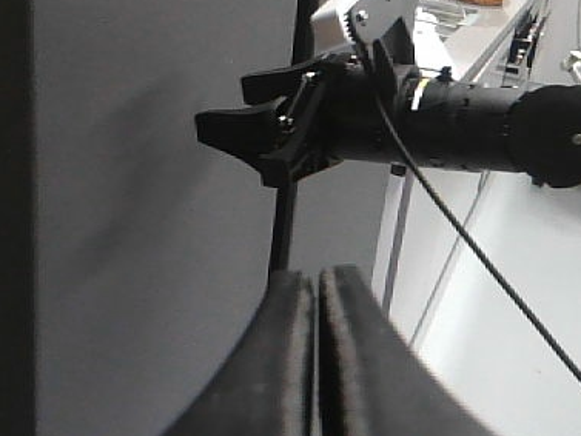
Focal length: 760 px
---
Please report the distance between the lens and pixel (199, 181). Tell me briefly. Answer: 62.1 centimetres or so.
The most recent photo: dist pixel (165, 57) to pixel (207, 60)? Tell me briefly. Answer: Somewhere around 5.8 centimetres.
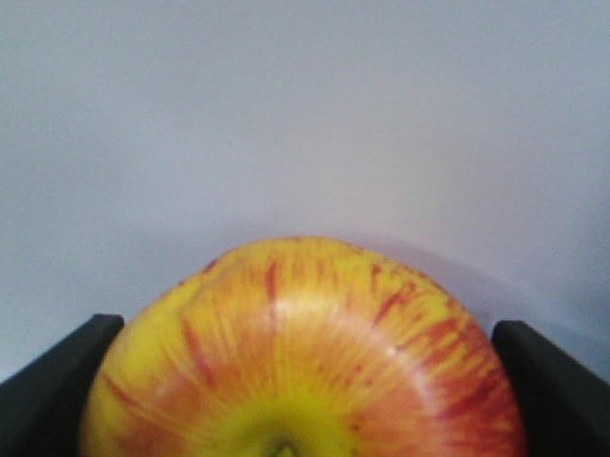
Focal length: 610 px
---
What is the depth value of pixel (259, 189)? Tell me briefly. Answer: Around 13.7 centimetres.
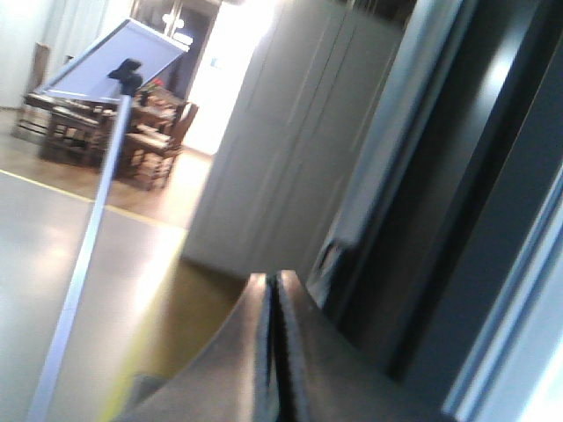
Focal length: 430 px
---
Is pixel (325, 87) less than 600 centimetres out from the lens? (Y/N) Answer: Y
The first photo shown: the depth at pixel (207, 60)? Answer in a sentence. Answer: The camera is 56.6 centimetres from pixel (207, 60).
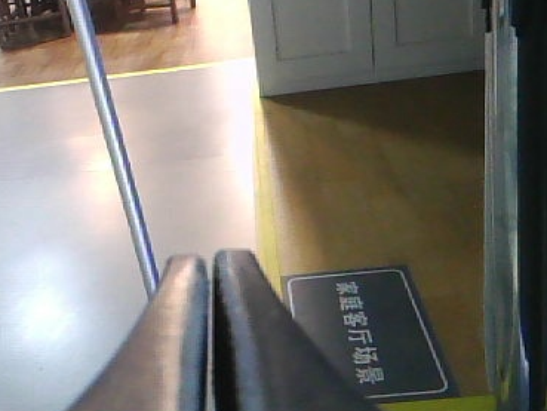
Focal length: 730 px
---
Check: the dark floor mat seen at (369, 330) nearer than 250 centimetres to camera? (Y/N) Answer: Y
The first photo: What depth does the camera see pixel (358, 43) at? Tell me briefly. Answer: Roughly 44.8 centimetres.
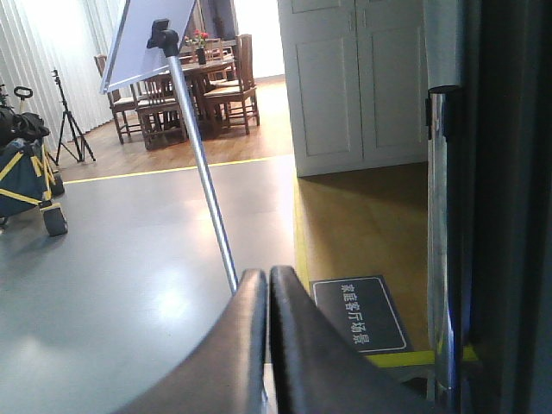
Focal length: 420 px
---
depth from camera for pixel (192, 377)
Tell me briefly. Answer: Depth: 6.8 centimetres.
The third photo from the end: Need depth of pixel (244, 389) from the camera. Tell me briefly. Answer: Around 6.6 centimetres.
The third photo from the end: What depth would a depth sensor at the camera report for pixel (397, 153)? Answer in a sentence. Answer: I'd estimate 110.0 centimetres.
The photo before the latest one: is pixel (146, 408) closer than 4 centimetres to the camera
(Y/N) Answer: N
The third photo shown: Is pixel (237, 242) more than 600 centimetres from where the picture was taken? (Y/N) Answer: N
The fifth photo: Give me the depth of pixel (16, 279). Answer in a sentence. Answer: Its depth is about 238.7 centimetres.
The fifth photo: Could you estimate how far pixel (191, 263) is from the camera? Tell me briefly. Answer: About 222.4 centimetres from the camera.
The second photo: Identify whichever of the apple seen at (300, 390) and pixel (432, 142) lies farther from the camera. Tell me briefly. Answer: Pixel (432, 142).
